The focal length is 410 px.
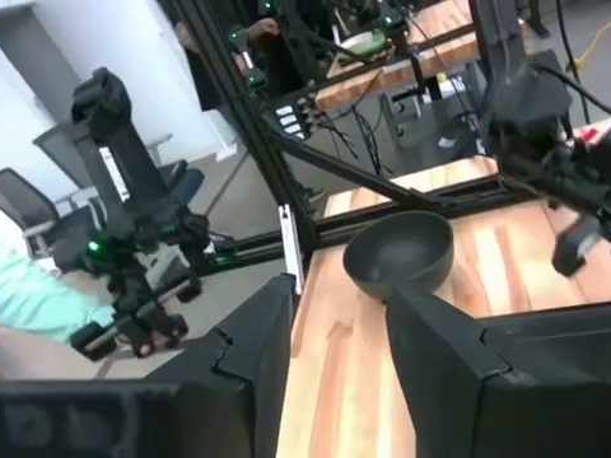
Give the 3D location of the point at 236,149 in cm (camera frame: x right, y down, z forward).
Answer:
(-82.4, -94.6, 493.4)

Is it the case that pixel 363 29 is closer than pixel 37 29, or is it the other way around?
pixel 363 29

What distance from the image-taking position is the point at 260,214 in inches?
124.07

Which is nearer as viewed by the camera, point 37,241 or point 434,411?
point 434,411

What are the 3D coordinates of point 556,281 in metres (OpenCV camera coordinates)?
(0.299, 0.063, 0.488)

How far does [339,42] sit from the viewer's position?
85.78 inches

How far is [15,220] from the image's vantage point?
3.454 metres

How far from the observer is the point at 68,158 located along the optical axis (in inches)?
96.37

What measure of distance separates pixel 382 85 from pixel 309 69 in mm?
512

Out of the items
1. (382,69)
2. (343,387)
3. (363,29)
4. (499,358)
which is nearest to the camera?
(499,358)

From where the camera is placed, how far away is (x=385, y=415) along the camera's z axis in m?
0.445

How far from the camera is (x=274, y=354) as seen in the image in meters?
0.072

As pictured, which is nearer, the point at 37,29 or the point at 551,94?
the point at 551,94

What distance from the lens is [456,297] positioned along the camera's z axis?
535 mm

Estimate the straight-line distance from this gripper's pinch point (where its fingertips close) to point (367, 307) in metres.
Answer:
0.497

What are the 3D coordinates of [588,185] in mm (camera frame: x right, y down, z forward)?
(260, -40, 376)

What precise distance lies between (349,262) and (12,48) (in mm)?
4896

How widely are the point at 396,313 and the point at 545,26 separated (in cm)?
473.9

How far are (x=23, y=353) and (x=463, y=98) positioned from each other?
354.9 centimetres

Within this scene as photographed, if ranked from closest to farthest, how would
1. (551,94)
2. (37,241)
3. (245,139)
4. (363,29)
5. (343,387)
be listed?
1. (551,94)
2. (343,387)
3. (245,139)
4. (363,29)
5. (37,241)

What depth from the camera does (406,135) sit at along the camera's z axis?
285.5cm

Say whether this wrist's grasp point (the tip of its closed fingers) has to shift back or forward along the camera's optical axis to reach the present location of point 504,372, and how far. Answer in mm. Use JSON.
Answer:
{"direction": "back", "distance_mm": 48}

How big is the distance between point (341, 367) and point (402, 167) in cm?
204.1

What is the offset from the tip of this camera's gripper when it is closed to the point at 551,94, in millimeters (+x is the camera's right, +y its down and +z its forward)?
(207, -137, 253)

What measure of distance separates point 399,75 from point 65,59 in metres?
4.338

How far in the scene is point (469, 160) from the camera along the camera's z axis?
78.7 centimetres

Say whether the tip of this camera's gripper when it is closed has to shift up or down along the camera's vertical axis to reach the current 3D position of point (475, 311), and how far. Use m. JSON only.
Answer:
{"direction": "down", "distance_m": 0.082}
